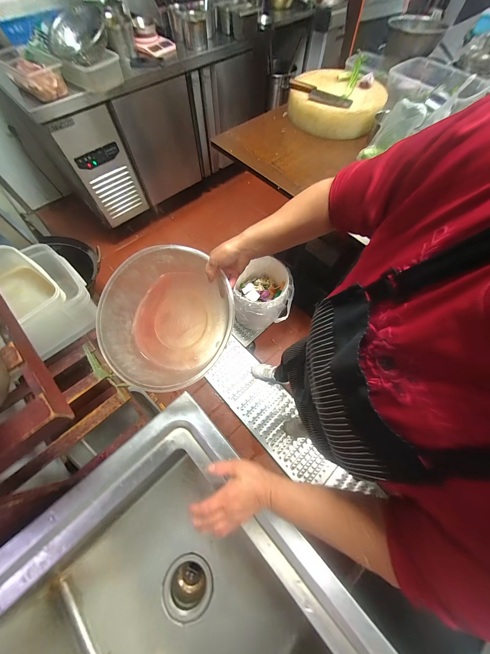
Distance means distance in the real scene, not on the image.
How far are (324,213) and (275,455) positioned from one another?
1070 millimetres

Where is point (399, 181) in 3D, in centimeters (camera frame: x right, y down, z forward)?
(15.0, -14.1, 21.4)

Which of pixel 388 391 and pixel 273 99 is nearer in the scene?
pixel 388 391

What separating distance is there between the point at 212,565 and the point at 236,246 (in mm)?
723

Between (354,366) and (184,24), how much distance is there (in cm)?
187.2

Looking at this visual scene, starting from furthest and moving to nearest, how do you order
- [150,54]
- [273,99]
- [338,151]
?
[273,99] > [150,54] > [338,151]

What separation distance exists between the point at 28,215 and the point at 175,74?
130.8cm

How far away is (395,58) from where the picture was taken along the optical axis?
953 mm

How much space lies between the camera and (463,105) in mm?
917

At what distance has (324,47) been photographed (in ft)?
4.999

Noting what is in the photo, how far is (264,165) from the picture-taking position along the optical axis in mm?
882

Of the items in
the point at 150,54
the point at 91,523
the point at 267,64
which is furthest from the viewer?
the point at 267,64

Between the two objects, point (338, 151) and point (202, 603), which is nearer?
point (202, 603)

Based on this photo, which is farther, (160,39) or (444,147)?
(160,39)

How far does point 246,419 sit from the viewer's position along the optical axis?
1.136m

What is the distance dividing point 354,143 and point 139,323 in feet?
3.679

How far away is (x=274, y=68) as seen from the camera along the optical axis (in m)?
1.530

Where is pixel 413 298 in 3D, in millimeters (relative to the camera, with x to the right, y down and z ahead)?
(148, -25, 194)

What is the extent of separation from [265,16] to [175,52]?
2.098 ft

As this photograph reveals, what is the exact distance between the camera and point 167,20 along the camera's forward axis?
1.219m

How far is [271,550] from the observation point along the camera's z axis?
0.375 m

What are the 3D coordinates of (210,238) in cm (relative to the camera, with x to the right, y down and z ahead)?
(-30.6, -77.8, 195.0)

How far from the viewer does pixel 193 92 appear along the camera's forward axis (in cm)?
129.9
